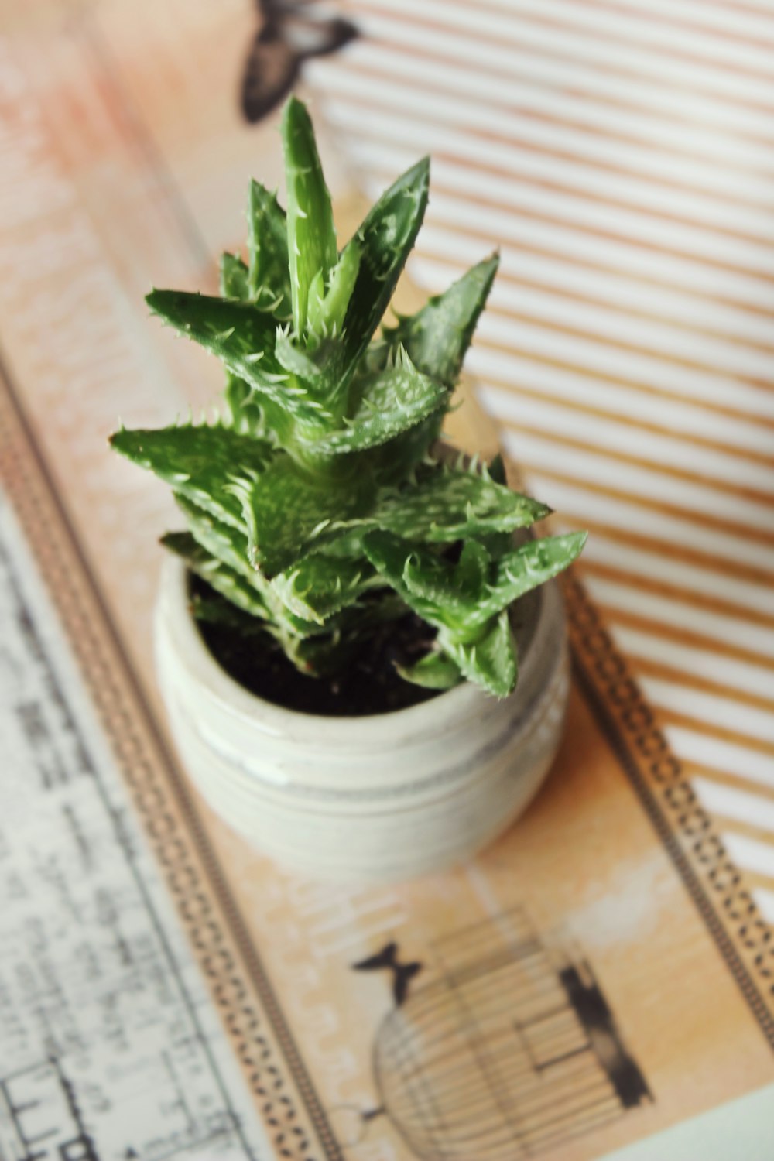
Question: For this image, determine the depth of the potted plant at (350,556). Answer in centimeters. Format: JSON
Answer: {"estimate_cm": 31.2}

Question: What depth does the camera see the pot rim at (centimeters)? Format: JSON
Answer: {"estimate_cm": 31.9}

Question: camera to the green succulent leaf at (304,210) distance pls
Answer in centimeters. Format: JSON
Answer: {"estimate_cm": 28.1}

Question: What's the distance from my viewpoint to the white ceramic pot (centimeters)? Format: JSON
Answer: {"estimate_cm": 31.9}

Question: camera distance: pixel (14,348) less than pixel (497,714)? Format: JSON
Answer: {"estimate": false}

Question: What's the distance from my viewpoint to pixel (330,422) (centimeters)? Format: JSON
Answer: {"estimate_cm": 29.3}

Question: Distance of pixel (53,662) from camera < 30 cm? Format: JSON
Answer: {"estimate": false}

Question: Report the point-to-point distance between the white ceramic pot at (364,759) and the potted plant at (350,556). Answer in centimeters. Format: JSON
Answer: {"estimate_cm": 3.6}

